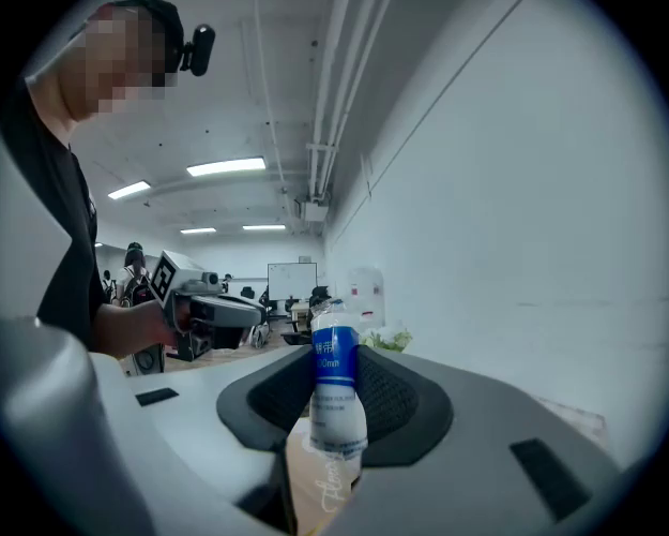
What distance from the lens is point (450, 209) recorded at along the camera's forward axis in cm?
69.0

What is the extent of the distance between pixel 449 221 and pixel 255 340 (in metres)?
3.54

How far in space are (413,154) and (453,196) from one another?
0.48 metres

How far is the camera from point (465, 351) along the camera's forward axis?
0.59 metres

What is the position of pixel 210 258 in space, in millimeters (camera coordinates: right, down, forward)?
(-4265, -311, 4761)

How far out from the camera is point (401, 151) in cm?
102.4

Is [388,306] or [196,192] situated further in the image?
[196,192]

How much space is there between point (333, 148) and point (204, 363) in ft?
11.75

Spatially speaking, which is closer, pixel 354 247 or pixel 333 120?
pixel 333 120

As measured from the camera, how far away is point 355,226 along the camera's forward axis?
7.342 ft

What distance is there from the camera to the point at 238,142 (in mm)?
2154

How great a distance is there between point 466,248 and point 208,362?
3.37 meters

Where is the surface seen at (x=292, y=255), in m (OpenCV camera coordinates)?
(-1.421, -0.419, 5.392)

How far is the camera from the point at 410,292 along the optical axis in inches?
42.17

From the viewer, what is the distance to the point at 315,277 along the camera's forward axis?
13.687 feet

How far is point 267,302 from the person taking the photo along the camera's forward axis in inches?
196.92

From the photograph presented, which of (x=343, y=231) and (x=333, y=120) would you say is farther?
(x=343, y=231)
